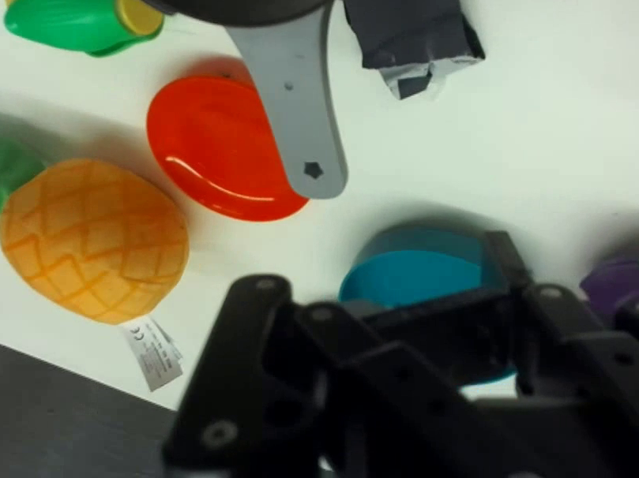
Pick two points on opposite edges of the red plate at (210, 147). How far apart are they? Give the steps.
Actual span ≈ 9.0 cm
Opposite edges: (182, 77), (251, 221)
Span in the image = √((251 − 182)² + (221 − 77)²) = 160 px
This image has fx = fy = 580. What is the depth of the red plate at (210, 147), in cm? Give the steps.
Depth = focal length × actual span / span in the image = 580 × 9.0 / 160 = 32.6 cm
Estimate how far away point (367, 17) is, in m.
0.245
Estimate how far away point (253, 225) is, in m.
0.357
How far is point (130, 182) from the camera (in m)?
0.332
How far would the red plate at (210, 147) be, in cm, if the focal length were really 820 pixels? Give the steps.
Depth = focal length × actual span / span in the image = 820 × 9.0 / 160 = 46.1 cm
